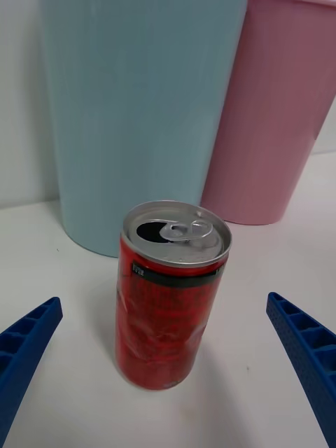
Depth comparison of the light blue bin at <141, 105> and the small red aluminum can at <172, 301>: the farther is the light blue bin.
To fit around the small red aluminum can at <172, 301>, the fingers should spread 48 mm.
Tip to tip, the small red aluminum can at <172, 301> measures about 109 mm.
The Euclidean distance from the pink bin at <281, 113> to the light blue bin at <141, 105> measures 159 mm.
